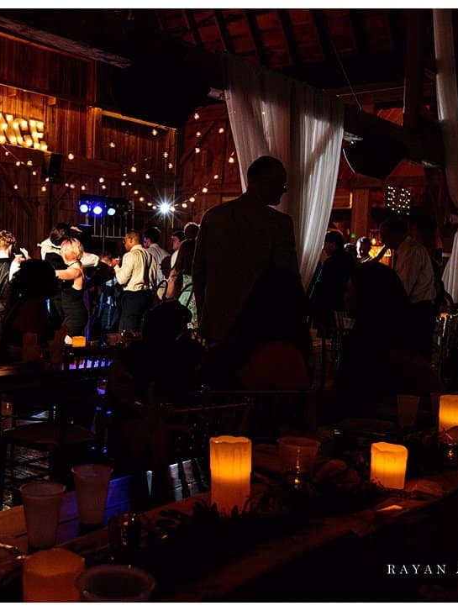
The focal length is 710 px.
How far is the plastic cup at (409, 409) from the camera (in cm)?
254.1
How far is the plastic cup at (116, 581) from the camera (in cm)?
116.0
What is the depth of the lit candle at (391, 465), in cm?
182.0
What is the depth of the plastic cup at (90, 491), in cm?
162.3
